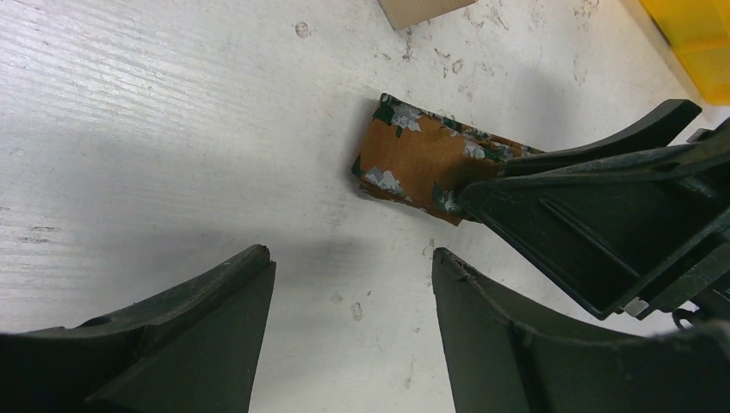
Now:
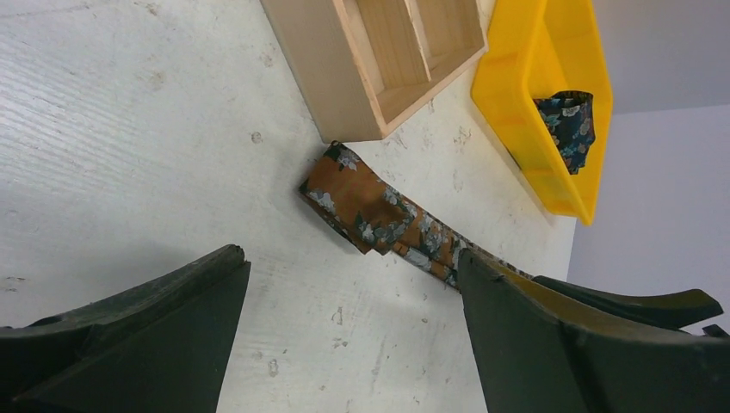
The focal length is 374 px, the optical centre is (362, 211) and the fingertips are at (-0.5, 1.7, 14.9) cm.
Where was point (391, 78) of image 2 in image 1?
out of view
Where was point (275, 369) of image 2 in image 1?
[359, 313]
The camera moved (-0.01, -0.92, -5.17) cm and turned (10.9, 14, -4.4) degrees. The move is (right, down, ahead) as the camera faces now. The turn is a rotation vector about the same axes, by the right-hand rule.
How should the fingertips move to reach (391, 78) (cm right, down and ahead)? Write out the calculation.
Same point in image 1: out of view, so can't triangulate
Estimated depth ≈ 28.4 cm
Right of the camera = (x - centre x) × depth / focal length = (391 - 362) × 28.4 / 374 = 2.2 cm
Down from the camera = (y - centre y) × depth / focal length = (78 - 211) × 28.4 / 374 = -10.1 cm
Offset = (right, down, depth) - fingertips = (2.2, -10.1, 28.4) - (-0.5, 1.7, 14.9) = (2.7, -11.8, 13.5) cm
Is that point where the fingertips would close? no
